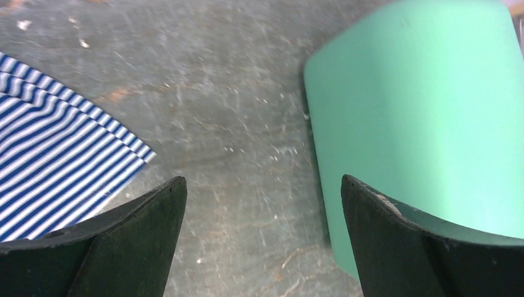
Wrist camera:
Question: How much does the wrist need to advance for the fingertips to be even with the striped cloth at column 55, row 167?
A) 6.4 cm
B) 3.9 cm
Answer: A

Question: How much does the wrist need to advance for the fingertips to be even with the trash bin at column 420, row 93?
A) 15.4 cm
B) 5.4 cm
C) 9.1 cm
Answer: C

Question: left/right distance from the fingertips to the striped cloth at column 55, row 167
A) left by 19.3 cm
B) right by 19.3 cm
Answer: A

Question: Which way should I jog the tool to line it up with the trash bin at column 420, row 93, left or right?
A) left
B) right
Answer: B

